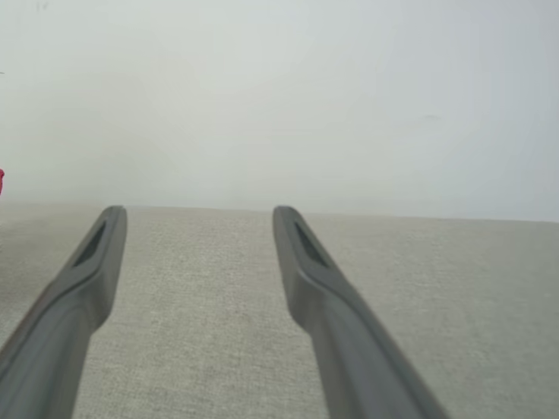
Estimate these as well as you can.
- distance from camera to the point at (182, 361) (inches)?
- 9.2 inches
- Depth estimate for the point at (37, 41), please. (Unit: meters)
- 0.486 meters
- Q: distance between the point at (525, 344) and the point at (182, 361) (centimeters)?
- 22.3 centimeters
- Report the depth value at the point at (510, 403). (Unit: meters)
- 0.234 meters
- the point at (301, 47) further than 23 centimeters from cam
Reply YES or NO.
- YES
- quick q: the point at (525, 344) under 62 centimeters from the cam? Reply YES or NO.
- YES
